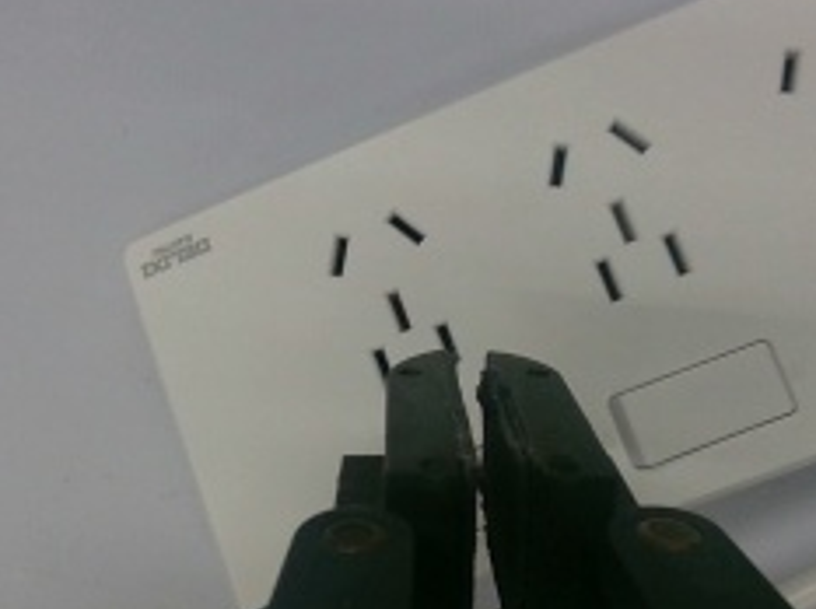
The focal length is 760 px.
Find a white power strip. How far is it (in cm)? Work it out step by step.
Pixel: (786, 211)
Edges: (606, 43), (762, 478)
Span in pixels = sqrt((762 - 606)**2 + (478 - 43)**2) = 462 px
Real span ~ 8.3 cm
Distance from the camera = focal length * real span / span in pixels = 760 * 8.3 / 462 = 13.7 cm
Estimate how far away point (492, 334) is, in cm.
13.9
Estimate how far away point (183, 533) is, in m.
0.171
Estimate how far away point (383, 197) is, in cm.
14.4
